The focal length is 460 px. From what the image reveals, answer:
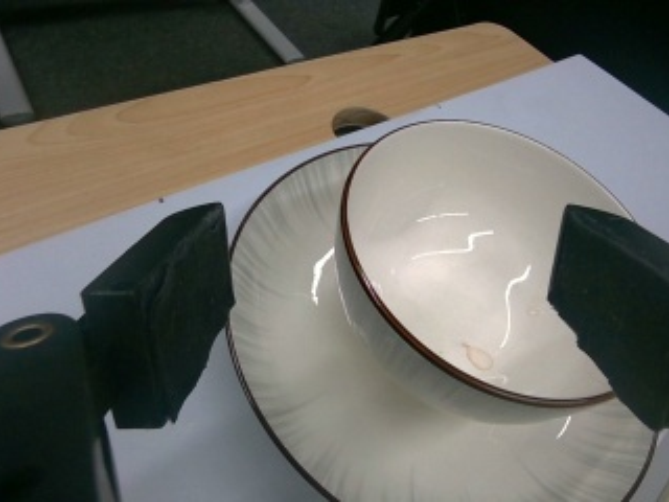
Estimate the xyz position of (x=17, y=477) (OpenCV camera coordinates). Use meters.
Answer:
(-0.032, 0.023, 0.047)

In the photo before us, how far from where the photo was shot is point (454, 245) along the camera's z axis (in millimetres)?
195

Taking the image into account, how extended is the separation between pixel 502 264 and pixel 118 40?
154.2cm

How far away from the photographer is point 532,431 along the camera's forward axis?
17.8 cm

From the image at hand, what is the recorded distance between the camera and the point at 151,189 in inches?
10.08

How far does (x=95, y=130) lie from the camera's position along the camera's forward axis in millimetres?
273

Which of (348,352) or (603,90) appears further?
(603,90)

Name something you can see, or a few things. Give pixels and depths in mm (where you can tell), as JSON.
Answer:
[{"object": "saucer", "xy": [291, 346], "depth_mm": 182}, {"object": "bowl", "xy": [460, 277]}]

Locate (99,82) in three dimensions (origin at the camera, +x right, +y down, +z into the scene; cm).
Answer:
(-63.6, -45.7, 126.4)

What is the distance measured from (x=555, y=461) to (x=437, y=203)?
111 mm

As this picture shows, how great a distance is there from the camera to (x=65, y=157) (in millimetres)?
257

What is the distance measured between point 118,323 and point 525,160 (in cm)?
16.6

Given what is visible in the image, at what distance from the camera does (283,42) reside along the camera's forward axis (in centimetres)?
150.2

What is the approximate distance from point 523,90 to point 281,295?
0.908 ft

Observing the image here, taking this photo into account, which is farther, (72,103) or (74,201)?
(72,103)

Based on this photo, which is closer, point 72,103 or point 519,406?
point 519,406

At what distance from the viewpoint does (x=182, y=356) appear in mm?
82

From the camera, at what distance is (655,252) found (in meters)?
0.074
